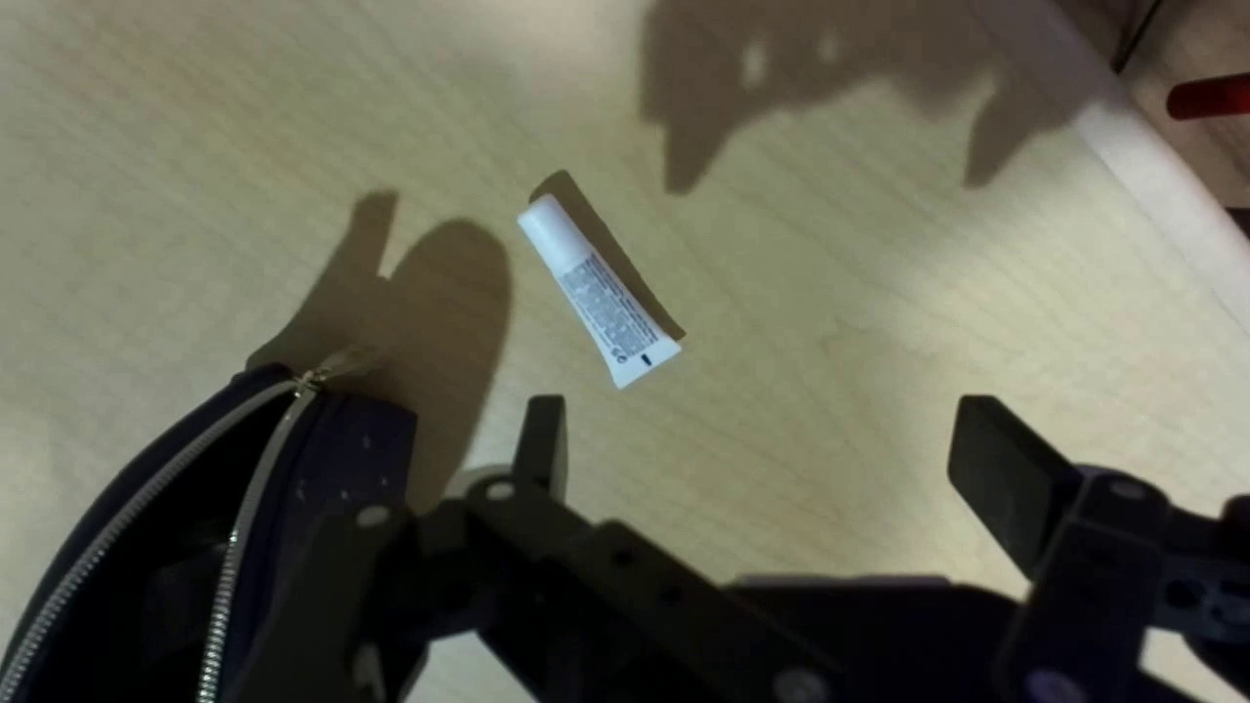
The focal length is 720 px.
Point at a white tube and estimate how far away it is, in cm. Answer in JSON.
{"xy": [636, 345], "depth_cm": 24.2}
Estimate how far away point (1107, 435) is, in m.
0.269
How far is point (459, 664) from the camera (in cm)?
28.3
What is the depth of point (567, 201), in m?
0.234
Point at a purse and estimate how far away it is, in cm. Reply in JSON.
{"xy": [167, 574], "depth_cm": 15.9}
